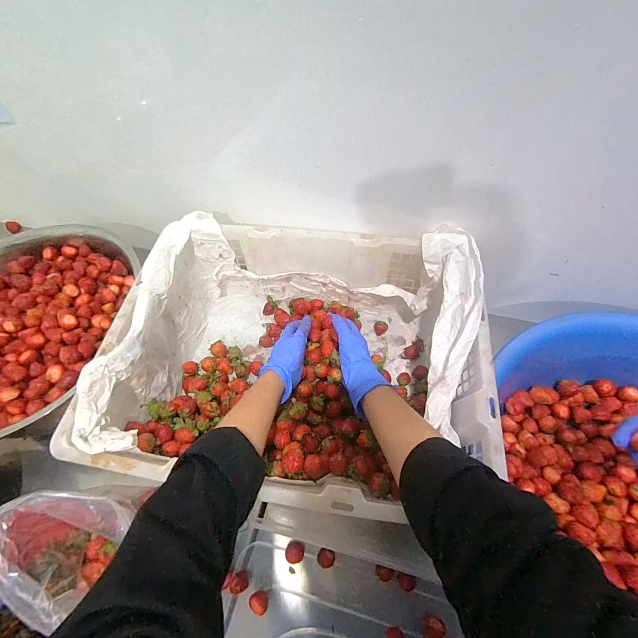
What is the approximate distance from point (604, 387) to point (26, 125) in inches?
46.73

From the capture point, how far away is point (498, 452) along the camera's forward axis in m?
0.325

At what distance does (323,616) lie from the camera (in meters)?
0.391

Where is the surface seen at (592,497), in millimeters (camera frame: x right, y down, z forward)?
(340, 221, 398)

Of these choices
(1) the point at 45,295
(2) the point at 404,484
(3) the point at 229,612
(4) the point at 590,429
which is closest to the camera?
(2) the point at 404,484

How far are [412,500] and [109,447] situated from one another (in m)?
0.311

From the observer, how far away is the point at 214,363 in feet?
1.789

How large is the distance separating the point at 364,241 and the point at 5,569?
20.35 inches

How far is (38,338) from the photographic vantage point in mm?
478

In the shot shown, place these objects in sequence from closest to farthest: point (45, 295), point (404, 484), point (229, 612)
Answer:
point (404, 484) < point (229, 612) < point (45, 295)

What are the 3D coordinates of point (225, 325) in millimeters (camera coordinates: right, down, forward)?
(-175, 13, 599)

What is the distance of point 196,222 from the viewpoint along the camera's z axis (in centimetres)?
49.8

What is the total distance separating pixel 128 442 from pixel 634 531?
1.930ft

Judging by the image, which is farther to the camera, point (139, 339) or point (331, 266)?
point (331, 266)

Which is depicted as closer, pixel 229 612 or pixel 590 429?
pixel 229 612

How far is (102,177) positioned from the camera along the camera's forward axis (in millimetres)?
815

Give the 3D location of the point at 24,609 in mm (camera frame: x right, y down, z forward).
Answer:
(-253, 251, 277)

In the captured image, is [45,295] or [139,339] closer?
[139,339]

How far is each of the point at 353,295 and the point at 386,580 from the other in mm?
397

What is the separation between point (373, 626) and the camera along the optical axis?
0.378 meters

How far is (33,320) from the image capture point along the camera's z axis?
0.503 metres

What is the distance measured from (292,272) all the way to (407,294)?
0.195 m

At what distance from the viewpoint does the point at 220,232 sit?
0.499 m
